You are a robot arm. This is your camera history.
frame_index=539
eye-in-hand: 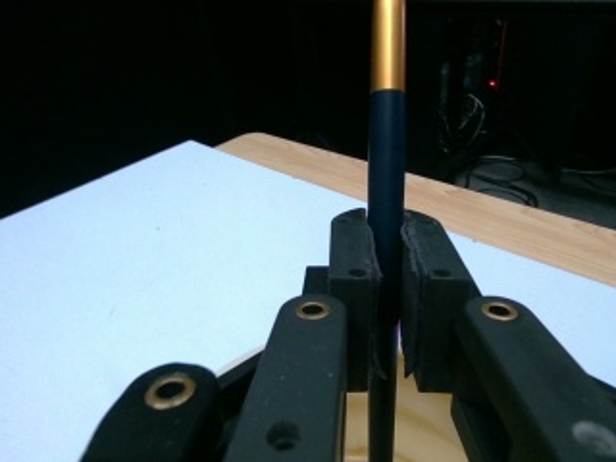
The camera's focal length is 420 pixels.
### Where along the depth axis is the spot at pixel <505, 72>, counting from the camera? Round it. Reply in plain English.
In camera coordinates, the spot at pixel <505, 72> has a depth of 65 in.

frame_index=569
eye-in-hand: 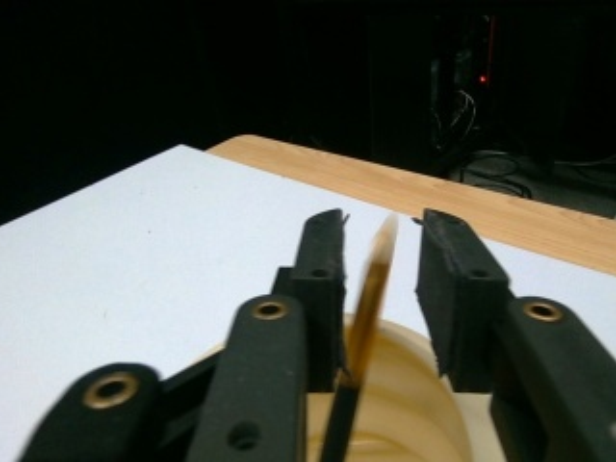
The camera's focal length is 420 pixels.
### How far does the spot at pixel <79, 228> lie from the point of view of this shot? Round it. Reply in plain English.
Looking through the camera, the spot at pixel <79, 228> is about 17 in away.

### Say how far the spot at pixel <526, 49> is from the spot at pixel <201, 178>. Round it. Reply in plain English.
The distance from the spot at pixel <526, 49> to the spot at pixel <201, 178> is 60 in.

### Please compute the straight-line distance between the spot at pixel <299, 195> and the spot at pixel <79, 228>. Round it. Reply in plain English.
The spot at pixel <79, 228> lies at a distance from the spot at pixel <299, 195> of about 8 in.

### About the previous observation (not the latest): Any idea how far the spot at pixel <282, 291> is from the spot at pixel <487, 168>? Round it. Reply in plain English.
The distance separating the spot at pixel <282, 291> and the spot at pixel <487, 168> is roughly 67 in.

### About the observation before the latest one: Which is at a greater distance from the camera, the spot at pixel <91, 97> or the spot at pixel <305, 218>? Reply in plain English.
Between the spot at pixel <91, 97> and the spot at pixel <305, 218>, the one lying at greater depth is the spot at pixel <91, 97>.

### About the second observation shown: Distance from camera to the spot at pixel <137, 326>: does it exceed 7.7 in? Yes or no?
yes

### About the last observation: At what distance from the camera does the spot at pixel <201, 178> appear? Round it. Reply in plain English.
The spot at pixel <201, 178> has a depth from the camera of 19 in.

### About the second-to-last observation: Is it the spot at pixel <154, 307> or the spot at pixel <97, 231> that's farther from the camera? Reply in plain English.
Of the spot at pixel <154, 307> and the spot at pixel <97, 231>, the more remote from the camera is the spot at pixel <97, 231>.

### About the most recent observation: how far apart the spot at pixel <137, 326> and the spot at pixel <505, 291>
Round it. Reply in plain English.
The vector from the spot at pixel <137, 326> to the spot at pixel <505, 291> has a length of 11 in.

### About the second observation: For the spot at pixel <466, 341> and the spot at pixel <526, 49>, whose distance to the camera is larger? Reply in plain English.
Between the spot at pixel <526, 49> and the spot at pixel <466, 341>, the one that lies farther from the camera is the spot at pixel <526, 49>.

